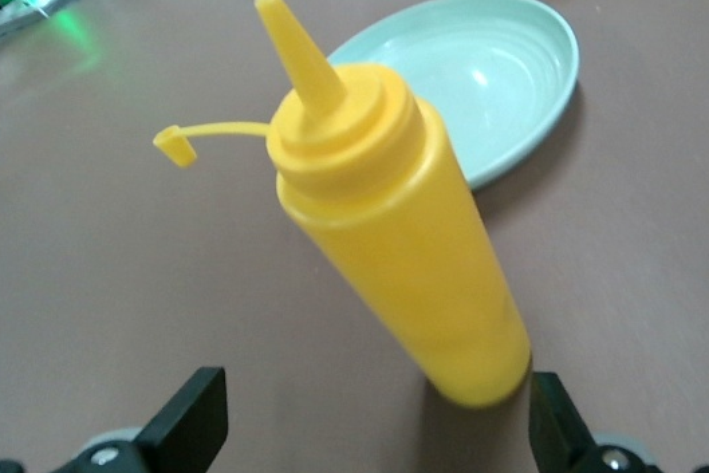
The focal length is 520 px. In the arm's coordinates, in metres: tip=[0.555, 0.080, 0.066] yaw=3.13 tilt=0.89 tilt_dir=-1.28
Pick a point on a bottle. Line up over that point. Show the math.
Bottle: pixel (394, 241)
Going straight down, the gripper lands at: (448, 440)
Error right in the image ≈ 0.025 m (as if seen from straight overhead; perspective puts the point's pixel left of the landing spot)
Error up in the image ≈ 0.013 m
Image right, in the arm's axes = (cos(yaw), sin(yaw)) = (cos(3.13), sin(3.13)) = (-1.000, 0.012)
Image up, in the arm's axes = (-sin(yaw), cos(yaw)) = (-0.012, -1.000)
Move = error right × image right + error up × image up = 0.025 × (-1.000, 0.012) + 0.013 × (-0.012, -1.000) = (-0.025, -0.013) m
Goal = tip + move = (0.555, 0.080) + (-0.025, -0.013) = (0.530, 0.067) m
Length of the move = √((-0.025)² + (-0.013)²) = 0.028 m
Lined up already (within 0.02 m)? 0.028 ≥ 0.02, so no
